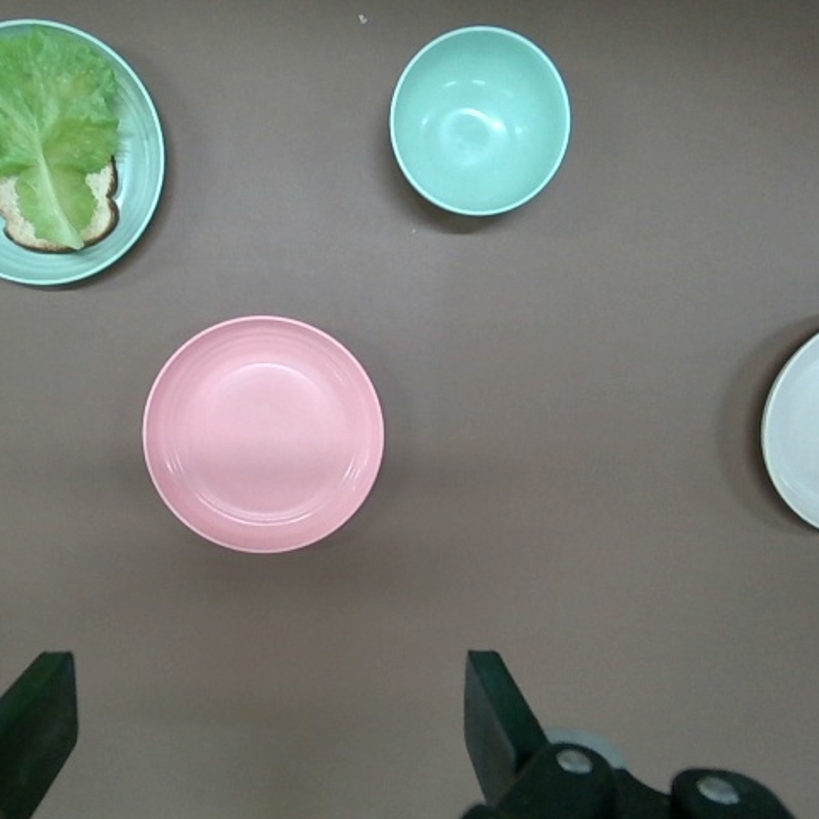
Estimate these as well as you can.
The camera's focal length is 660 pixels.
Aligning the claw with the pink plate seen at [261, 427] in the gripper's frame takes 3.5 centimetres to the left and 1.7 centimetres up.
The pink plate seen at [261, 427] sits 57.1 centimetres from the camera.
